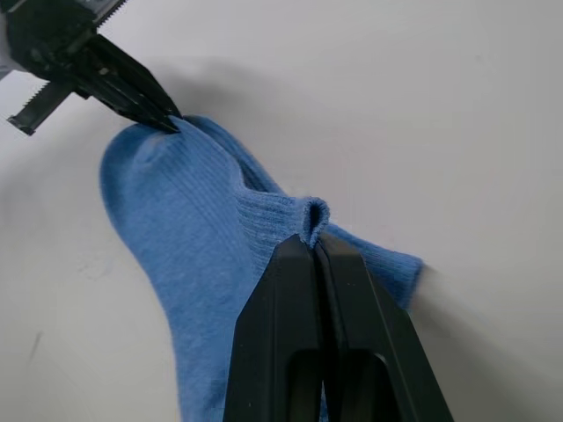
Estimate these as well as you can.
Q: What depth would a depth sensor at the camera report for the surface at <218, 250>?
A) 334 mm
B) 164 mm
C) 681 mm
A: B
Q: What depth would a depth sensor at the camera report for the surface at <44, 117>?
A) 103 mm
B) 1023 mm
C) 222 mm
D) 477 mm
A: C
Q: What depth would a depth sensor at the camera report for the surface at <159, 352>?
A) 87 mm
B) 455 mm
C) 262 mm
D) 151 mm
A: D
